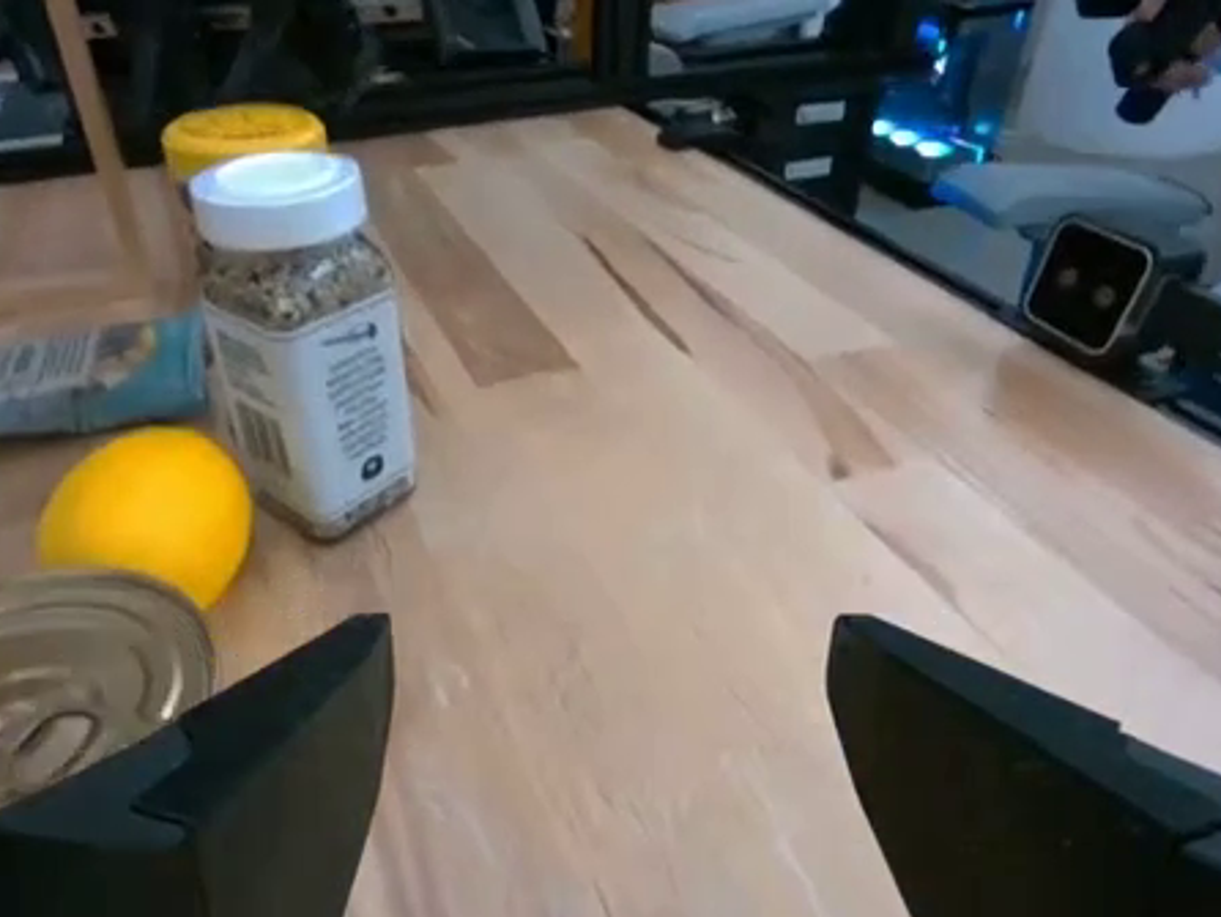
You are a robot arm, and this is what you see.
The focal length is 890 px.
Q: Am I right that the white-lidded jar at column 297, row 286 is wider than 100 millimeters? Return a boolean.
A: false
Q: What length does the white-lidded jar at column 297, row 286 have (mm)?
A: 112 millimeters
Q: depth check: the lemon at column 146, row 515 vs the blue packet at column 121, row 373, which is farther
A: the blue packet
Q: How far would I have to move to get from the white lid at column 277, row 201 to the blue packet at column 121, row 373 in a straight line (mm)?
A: 144 millimeters
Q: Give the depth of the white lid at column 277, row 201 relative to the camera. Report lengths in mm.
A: 223 millimeters
